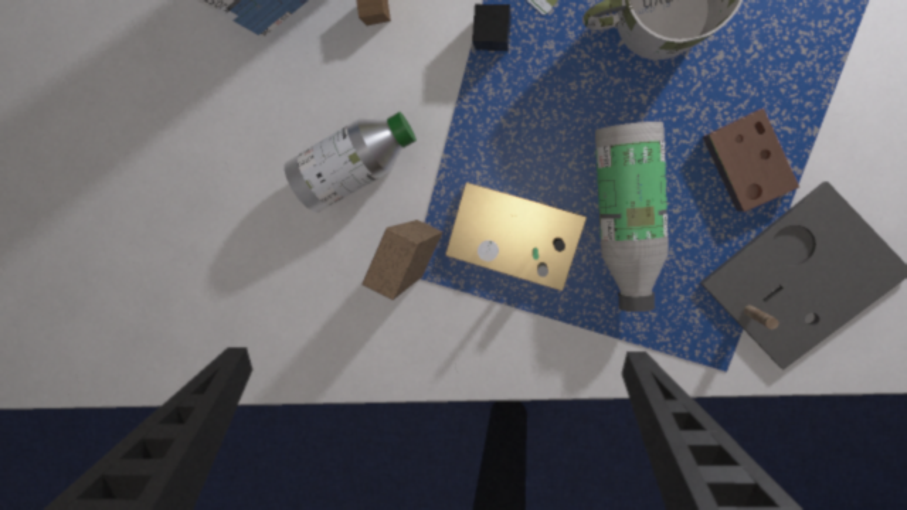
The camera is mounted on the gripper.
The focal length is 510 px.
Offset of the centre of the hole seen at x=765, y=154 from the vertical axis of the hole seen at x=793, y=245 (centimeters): 8.3 centimetres
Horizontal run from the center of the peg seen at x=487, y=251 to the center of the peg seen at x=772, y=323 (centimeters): 23.7 centimetres
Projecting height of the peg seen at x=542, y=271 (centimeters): 2.7 centimetres
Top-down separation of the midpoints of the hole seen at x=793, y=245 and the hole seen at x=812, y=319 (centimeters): 6.8 centimetres
